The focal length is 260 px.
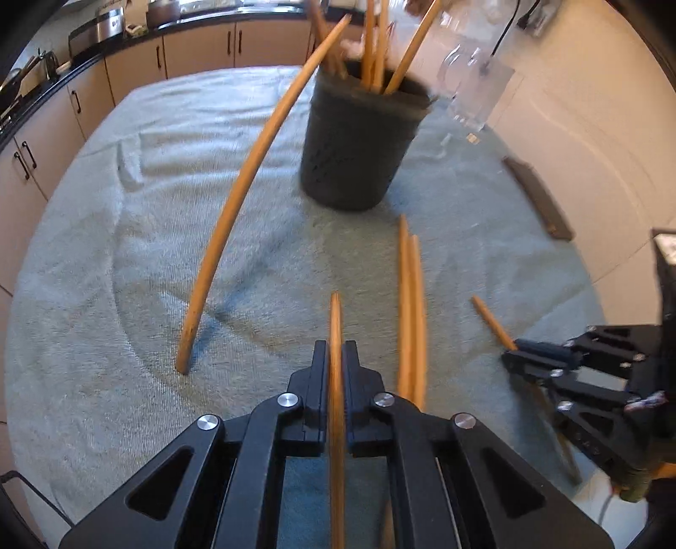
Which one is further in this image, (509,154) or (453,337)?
(509,154)

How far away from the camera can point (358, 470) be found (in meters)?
0.113

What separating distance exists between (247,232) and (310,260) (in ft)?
0.158

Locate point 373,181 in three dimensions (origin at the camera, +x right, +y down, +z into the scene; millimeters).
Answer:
(26, -69, 169)

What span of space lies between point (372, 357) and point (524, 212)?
0.288 m

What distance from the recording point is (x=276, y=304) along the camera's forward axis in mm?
150

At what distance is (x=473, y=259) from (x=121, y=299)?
10.64 inches

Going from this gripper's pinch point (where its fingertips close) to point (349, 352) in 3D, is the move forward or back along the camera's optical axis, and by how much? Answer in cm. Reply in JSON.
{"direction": "back", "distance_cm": 2.2}

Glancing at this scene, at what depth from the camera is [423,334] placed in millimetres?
151

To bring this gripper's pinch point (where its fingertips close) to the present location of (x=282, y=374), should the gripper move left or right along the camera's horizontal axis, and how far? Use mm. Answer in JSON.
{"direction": "left", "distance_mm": 29}

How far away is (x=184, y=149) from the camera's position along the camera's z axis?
0.198 metres

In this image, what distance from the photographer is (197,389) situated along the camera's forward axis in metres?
0.117

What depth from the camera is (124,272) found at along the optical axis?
13.4 centimetres

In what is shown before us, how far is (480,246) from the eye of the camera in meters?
0.210

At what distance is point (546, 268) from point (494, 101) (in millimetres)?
328

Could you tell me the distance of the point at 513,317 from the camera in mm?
182

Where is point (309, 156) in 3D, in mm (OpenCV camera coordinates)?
(-18, -87, 166)

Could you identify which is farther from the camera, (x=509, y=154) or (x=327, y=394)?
(x=509, y=154)

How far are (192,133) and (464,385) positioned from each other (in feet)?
1.093

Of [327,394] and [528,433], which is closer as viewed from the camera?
[327,394]

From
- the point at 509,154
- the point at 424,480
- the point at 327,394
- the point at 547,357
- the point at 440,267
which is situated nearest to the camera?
the point at 424,480

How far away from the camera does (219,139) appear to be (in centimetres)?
21.2

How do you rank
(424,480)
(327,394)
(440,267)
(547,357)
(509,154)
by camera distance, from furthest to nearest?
(509,154) > (440,267) > (547,357) > (327,394) > (424,480)

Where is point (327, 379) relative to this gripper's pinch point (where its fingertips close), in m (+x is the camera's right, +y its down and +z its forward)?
(-0.003, 0.000, -0.042)

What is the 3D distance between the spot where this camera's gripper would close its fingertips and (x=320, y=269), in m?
0.056

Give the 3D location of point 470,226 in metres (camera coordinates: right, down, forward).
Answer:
(0.128, -0.053, 0.221)

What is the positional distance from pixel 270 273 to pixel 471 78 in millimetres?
464
